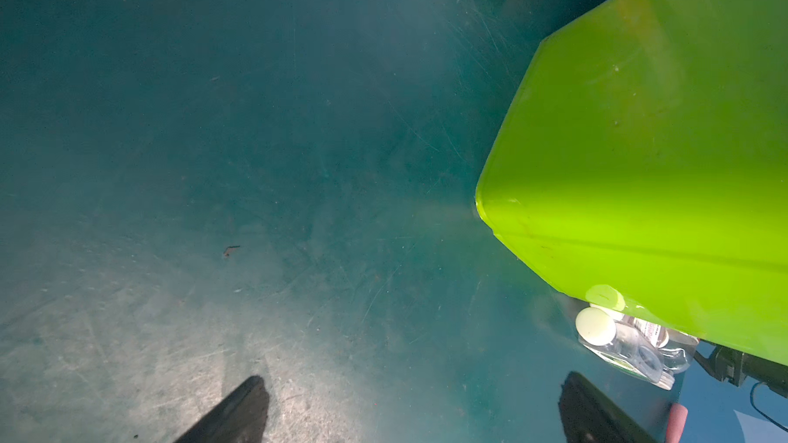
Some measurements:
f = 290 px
How far left/right, up/down and in/out from the fingertips is the bin at <679, 158>? Reply in plain English. 14.7 centimetres to the right, 4.4 centimetres up and 9.3 centimetres forward.
